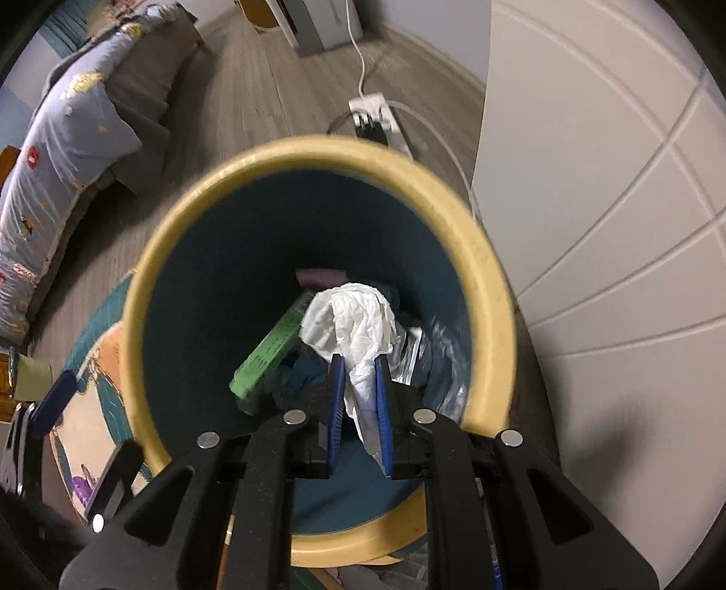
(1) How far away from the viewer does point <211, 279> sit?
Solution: 21.9 centimetres
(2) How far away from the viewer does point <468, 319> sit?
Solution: 12.2 centimetres
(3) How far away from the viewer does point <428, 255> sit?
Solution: 16.3 centimetres
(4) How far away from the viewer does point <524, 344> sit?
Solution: 33.1 centimetres
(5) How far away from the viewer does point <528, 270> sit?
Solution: 27.8 centimetres
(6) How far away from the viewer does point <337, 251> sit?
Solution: 26.2 centimetres
